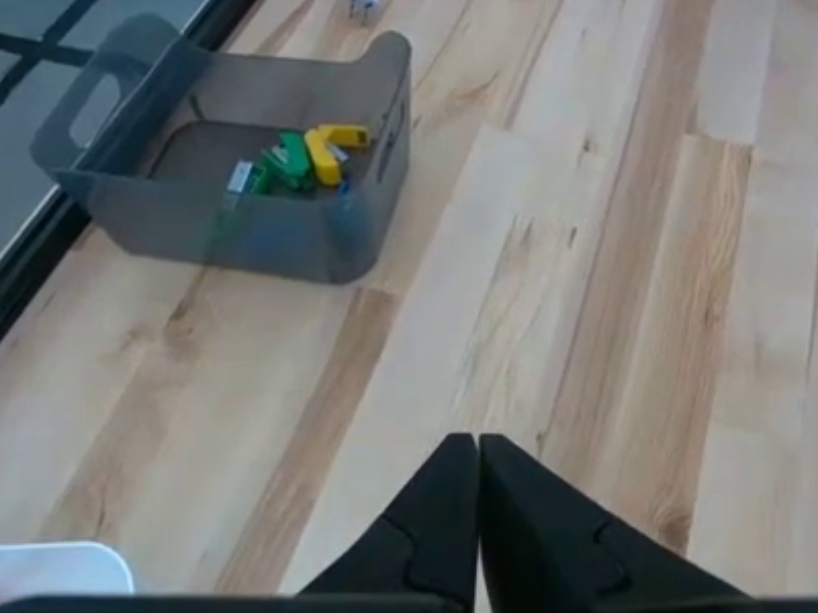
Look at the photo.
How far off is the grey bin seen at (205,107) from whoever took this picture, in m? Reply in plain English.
The estimated depth of the grey bin seen at (205,107) from the camera is 0.476 m.

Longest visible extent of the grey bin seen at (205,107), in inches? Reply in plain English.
A ruler laid along the grey bin seen at (205,107) would read about 8.3 in.

